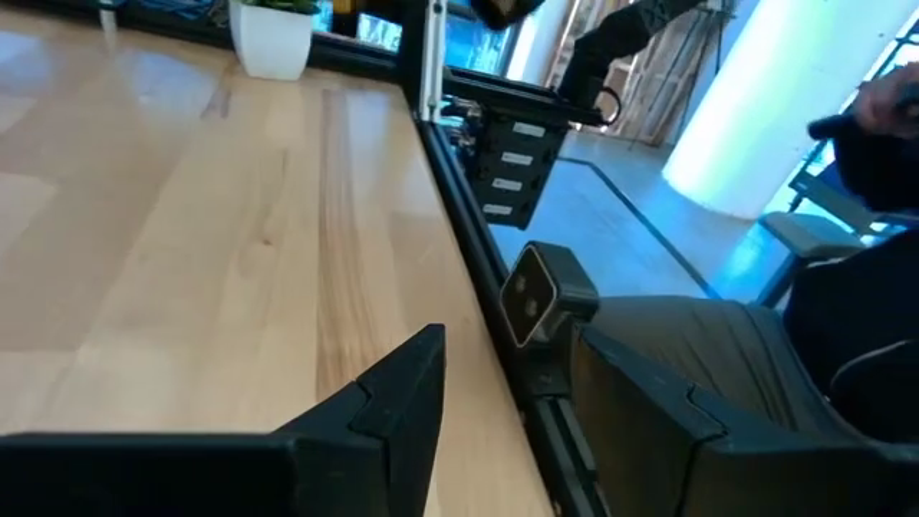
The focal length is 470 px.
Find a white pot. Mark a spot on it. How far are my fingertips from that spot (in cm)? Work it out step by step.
Where the fingertips would meet: pixel (507, 344), depth ≈ 11.0 cm
White pot: pixel (273, 35), depth ≈ 44.6 cm
Ahead = object depth - fingertip depth = 44.6 - 11.0 = 33.6 cm
Right of the fingertips ≈ -19.4 cm
Down from the fingertips ≈ -24.0 cm
Distance = sqrt(ahead^2 + right^2 + down^2) = sqrt(33.6^2 + (-19.4)^2 + (-24.0)^2) = 45.6 cm
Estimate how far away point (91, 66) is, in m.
0.392
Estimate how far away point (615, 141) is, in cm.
372.3
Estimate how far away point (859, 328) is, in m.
0.542
